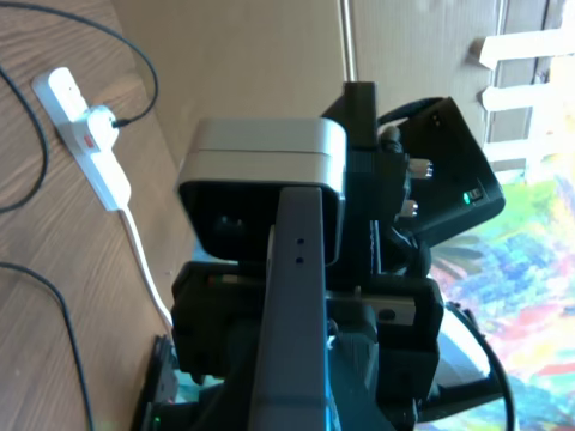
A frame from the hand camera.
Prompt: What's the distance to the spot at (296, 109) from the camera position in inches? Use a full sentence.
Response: In this image, the depth of the spot at (296, 109) is roughly 34.4 in.

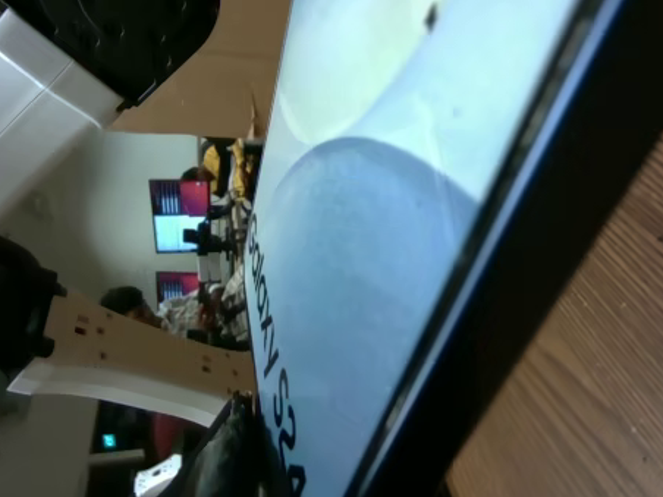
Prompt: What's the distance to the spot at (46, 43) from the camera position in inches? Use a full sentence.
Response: In this image, the depth of the spot at (46, 43) is roughly 6.4 in.

